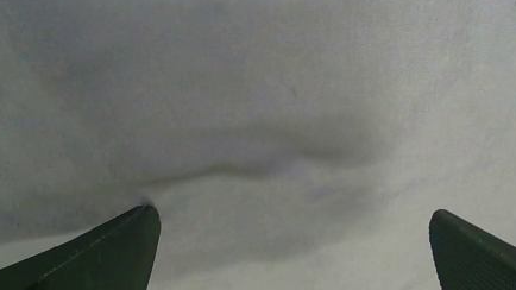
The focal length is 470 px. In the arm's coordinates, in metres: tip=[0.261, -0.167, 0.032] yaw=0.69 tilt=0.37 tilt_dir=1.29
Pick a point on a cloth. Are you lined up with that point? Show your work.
Cloth: at (306, 61)
Spot straight below the gripper: (278, 188)
Gap right in the picture ≈ 0.009 m
Gap up in the picture ≈ 0.047 m
Picture right, in the arm's axes = (cos(yaw), sin(yaw)) = (cos(0.69), sin(0.69)) = (0.771, 0.637)
Picture up, in the arm's axes = (-sin(yaw), cos(yaw)) = (-0.637, 0.771)
Move = gap right · picture right + gap up · picture up = 0.009 · (0.771, 0.637) + 0.047 · (-0.637, 0.771) = (-0.023, 0.042) m
Goal = tip + move = (0.261, -0.167) + (-0.023, 0.042) = (0.238, -0.125) m
Length of the move = √((-0.023)² + 0.042²) = 0.048 m
Lined up (within 0.02 m)? 0.048 ≥ 0.02, so no
